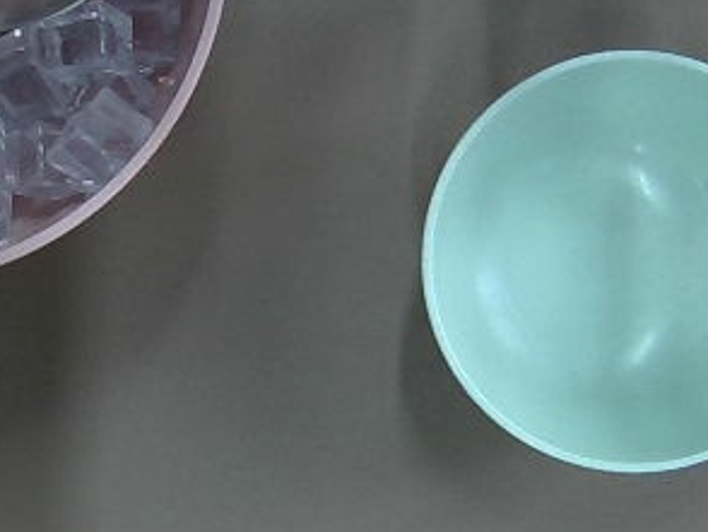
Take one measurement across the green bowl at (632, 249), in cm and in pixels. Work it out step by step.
Actual size ≈ 13.6 cm
Opposite edges: (633, 51), (633, 470)
Apparent size = 470 − 51 = 419 px
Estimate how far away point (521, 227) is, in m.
0.40
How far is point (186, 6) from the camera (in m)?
0.34
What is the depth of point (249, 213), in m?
0.41
